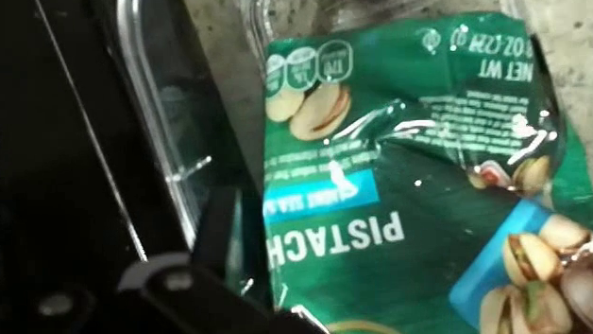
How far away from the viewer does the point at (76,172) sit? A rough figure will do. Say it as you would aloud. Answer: Twenty-three centimetres.
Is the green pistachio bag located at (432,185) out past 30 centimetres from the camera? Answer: No.
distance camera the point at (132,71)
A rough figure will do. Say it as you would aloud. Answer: Nineteen centimetres.
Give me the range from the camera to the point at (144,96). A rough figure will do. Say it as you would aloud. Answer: Nineteen centimetres.
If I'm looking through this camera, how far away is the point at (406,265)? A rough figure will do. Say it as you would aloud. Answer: Nineteen centimetres.
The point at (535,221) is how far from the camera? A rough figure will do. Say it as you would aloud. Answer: Nineteen centimetres.
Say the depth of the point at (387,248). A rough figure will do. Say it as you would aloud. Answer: Nineteen centimetres.
